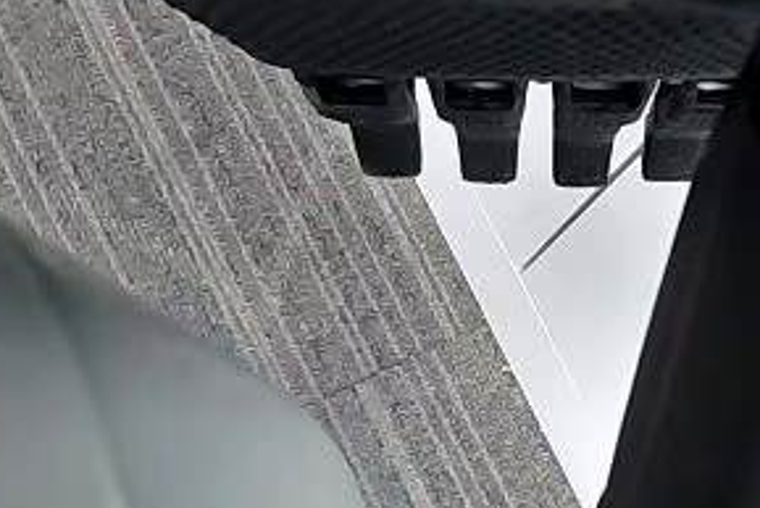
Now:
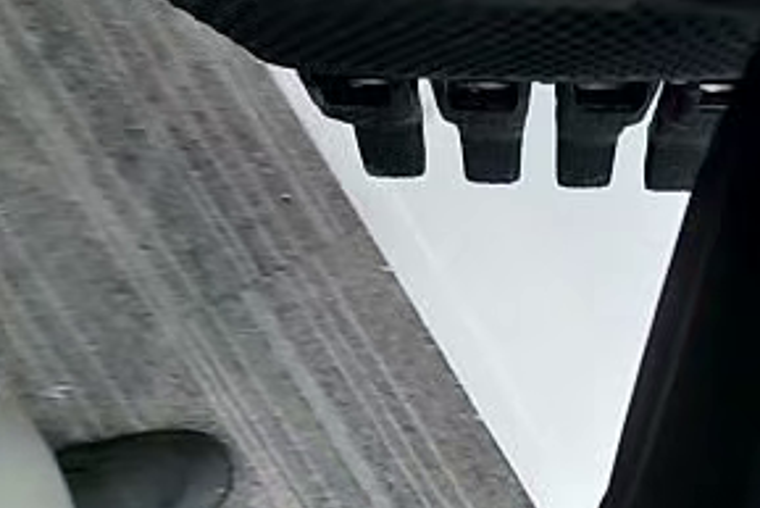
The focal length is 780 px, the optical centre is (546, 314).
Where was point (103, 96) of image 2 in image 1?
[247, 184]
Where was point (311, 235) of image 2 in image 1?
[433, 330]
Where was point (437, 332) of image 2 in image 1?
[554, 441]
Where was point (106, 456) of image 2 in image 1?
out of view
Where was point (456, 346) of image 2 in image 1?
[575, 456]
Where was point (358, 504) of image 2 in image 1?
out of view
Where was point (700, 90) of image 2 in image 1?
on the gripper
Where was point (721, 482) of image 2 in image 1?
on the gripper
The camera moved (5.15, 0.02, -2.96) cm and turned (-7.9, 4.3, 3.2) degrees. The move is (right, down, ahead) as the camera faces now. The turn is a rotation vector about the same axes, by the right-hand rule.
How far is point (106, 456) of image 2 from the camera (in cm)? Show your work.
Same point in image 1: out of view, so can't triangulate
Depth ≈ 53.4 cm
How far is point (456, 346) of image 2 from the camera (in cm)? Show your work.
Same point in image 1: (575, 456)
Lens distortion: small
With the camera's turn undone = (575, 456) rotated by (7.9, -4.3, -3.2) degrees = (521, 347)
Disparity in x = 521 − 456 = 65 px
Pixels from centre = 521 − 546 = -25 px
Depth = (focal length × move right − pixels from centre × move ahead) ÷ disparity = (780 × 5.15 − (-25) × (-2.96)) ÷ 65 = (4017 − 74) ÷ 65 = 3943 ÷ 65 = 60.7 cm
